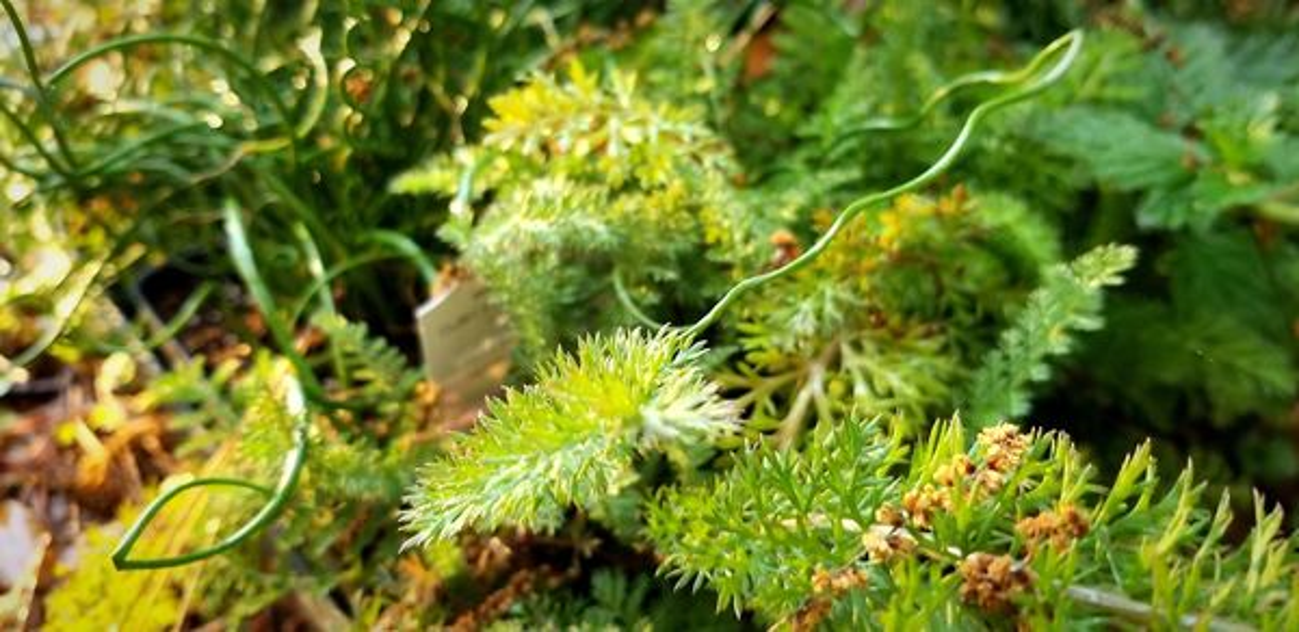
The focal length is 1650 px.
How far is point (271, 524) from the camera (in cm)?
51.4
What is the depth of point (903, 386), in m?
0.486
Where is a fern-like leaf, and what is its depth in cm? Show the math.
Location: (1044, 334)
Edges: (971, 420), (1116, 247)
Size in pixels = sqrt((1116 - 971)**2 + (420 - 247)**2) = 226 px
Real size ~ 6.6 cm
Depth = focal length * real size / size in pixels = 1650 * 6.6 / 226 = 48.2 cm
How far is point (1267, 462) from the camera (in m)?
0.621
